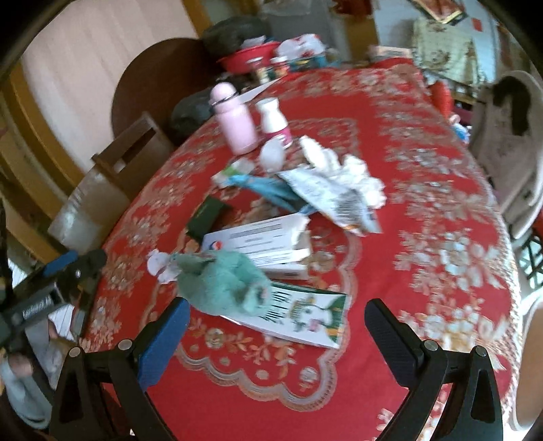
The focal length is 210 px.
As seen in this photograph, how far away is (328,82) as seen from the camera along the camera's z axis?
0.59m

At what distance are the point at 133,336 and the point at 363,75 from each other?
933mm

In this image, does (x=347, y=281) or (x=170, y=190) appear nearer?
(x=347, y=281)

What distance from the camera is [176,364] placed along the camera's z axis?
0.21 m

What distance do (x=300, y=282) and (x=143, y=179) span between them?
0.94 metres

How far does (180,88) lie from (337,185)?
1.38 meters

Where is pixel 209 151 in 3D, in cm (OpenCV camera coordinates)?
(-17.2, -24.3, 50.9)

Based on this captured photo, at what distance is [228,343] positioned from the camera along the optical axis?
0.21 metres

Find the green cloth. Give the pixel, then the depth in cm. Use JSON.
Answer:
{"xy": [224, 283], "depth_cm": 15.4}

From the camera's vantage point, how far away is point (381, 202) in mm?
245

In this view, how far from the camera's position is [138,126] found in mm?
753

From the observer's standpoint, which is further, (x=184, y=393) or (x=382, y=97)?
(x=382, y=97)

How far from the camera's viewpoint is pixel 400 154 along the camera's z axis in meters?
0.31

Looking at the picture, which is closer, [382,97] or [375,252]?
[375,252]

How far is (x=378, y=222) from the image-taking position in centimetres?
24.5

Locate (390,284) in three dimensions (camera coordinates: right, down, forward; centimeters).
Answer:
(12.6, 4.7, 19.6)

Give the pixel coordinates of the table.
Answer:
[441,339]

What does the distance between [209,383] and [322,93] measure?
834 millimetres

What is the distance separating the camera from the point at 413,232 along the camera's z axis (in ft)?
0.72
